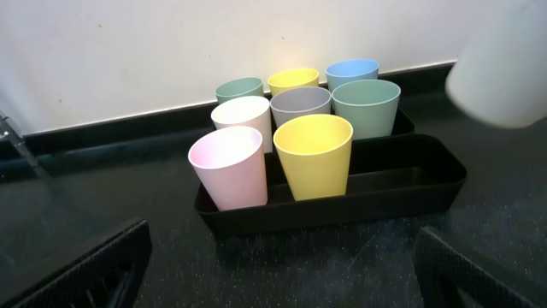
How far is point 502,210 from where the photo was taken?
0.851 feet

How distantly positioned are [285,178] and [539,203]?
0.826 ft

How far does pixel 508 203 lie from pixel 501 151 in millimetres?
93

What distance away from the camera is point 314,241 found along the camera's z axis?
274mm

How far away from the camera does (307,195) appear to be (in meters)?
0.280

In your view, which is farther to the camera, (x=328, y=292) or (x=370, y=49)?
(x=370, y=49)

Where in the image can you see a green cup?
(366, 104)

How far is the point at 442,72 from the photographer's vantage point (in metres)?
0.468

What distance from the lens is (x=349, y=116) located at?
0.329 metres

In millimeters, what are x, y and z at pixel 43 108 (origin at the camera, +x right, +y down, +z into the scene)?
(-452, -94, 553)

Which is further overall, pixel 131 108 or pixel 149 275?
pixel 131 108

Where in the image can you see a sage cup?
[239, 88]

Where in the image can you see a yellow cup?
(314, 154)

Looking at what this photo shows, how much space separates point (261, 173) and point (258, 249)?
0.252 ft

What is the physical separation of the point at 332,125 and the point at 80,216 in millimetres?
365

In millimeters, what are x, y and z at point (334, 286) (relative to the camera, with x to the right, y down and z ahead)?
(56, 110, 231)

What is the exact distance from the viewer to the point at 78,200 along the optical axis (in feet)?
1.387

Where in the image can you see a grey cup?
[300,104]

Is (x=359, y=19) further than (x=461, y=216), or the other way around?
(x=359, y=19)

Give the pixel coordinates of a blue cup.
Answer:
[352, 70]

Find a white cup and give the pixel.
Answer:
[242, 115]

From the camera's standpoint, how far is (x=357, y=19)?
44.9 cm

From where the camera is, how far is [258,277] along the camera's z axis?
0.829 ft
